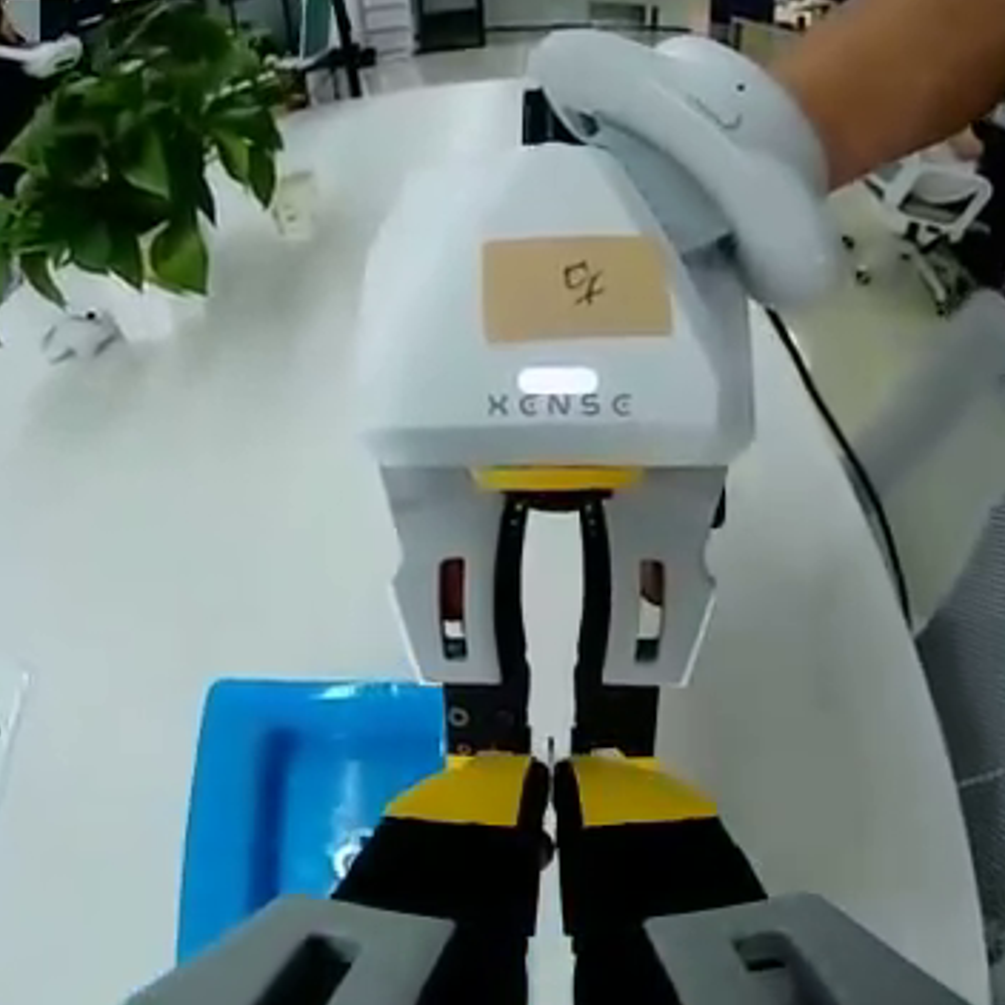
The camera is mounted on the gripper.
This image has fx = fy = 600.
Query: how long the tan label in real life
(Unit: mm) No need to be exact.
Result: 26
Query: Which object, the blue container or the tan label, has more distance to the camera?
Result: blue container
